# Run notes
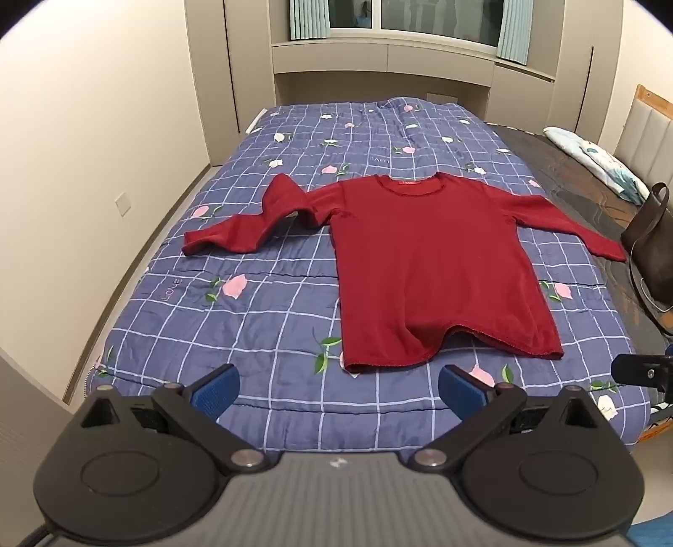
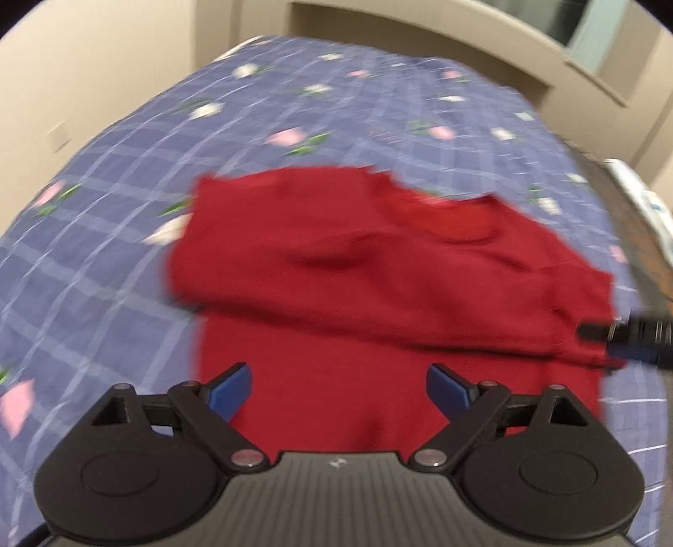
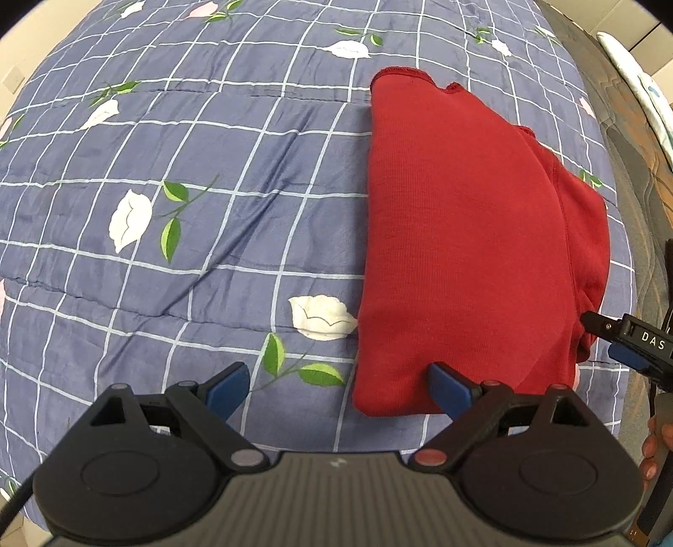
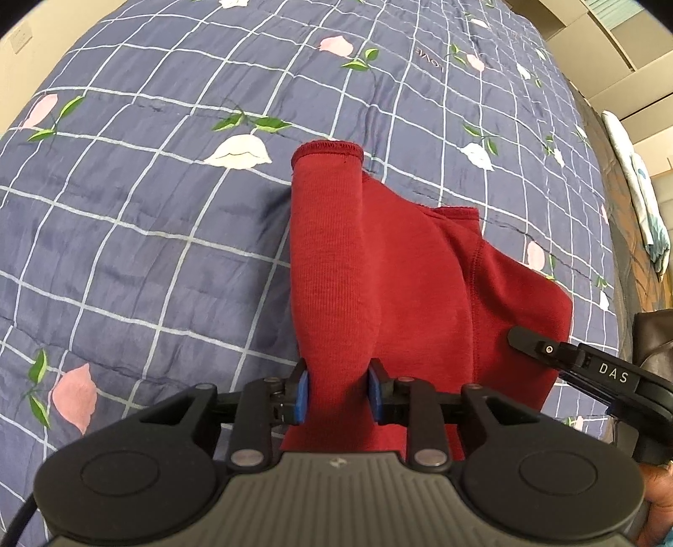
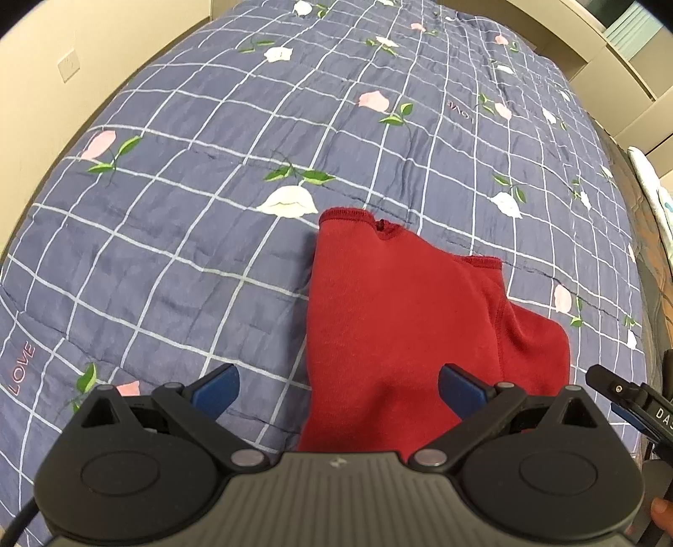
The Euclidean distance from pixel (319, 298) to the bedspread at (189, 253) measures 124 mm.
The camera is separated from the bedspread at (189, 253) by 241 mm.
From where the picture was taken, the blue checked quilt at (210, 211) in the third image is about 222 mm away.
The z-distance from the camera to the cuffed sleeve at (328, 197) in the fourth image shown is 159 mm.
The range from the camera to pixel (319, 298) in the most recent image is 206 mm.
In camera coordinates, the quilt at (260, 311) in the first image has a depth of 464 mm.
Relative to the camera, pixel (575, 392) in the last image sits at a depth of 77 mm.
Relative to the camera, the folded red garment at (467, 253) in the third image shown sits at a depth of 168 mm.
